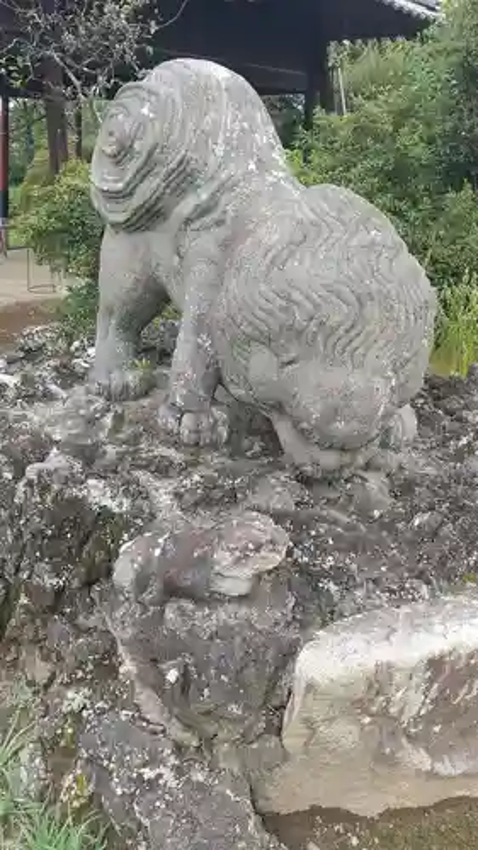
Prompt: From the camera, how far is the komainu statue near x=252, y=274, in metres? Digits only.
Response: 2.69

